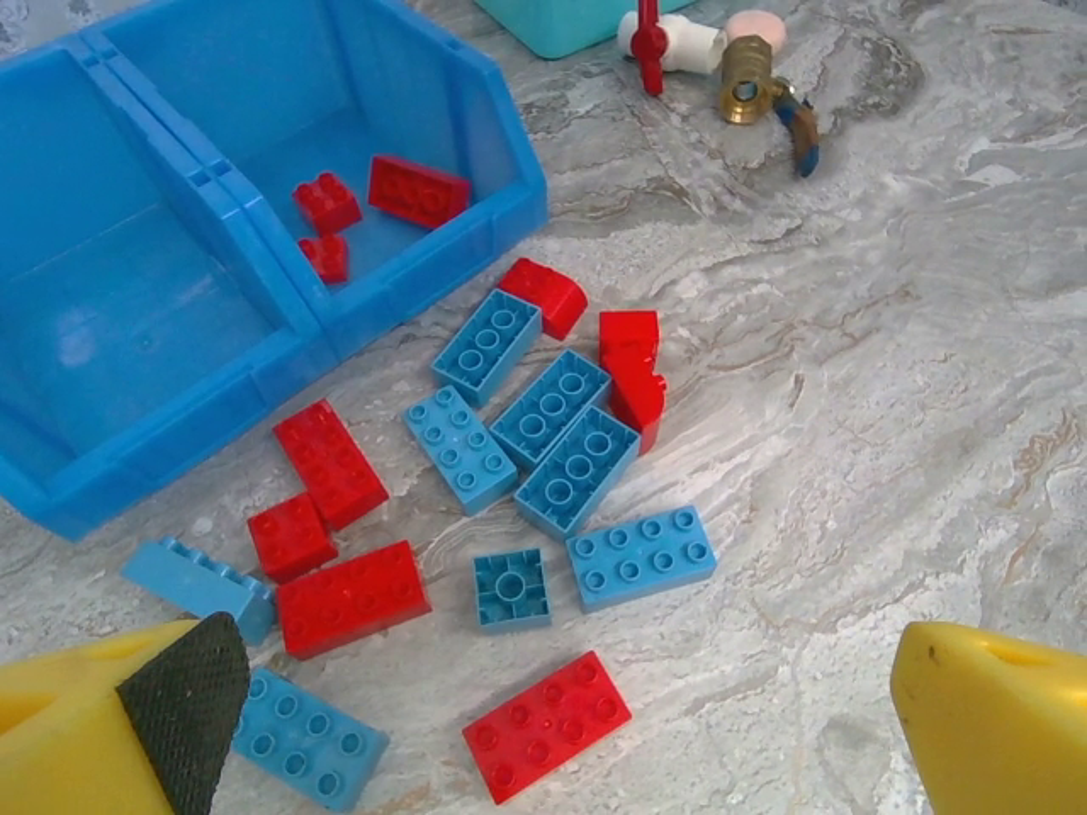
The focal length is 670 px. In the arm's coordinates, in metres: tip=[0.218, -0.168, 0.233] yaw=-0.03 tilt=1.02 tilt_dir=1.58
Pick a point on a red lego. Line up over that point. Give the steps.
Red lego: at (549, 725)
Going straight down, the gripper lands at: (588, 776)
Gap right in the image ≈ -0.016 m
Gap up in the image ≈ 0.018 m
Image right, in the arm's axes = (cos(yaw), sin(yaw)) = (cos(-0.03), sin(-0.03)) = (1.000, -0.030)
Image up, in the arm's axes = (-sin(yaw), cos(yaw)) = (0.030, 1.000)
Move = gap right × image right + gap up × image up = -0.016 × (1.000, -0.030) + 0.018 × (0.030, 1.000) = (-0.015, 0.018) m
New position = tip + move = (0.218, -0.168) + (-0.015, 0.018) = (0.203, -0.150) m
Distance to move = √((-0.015)² + 0.018²) = 0.023 m
Lined up before moving (within 0.02 m)? 0.023 ≥ 0.02, so no
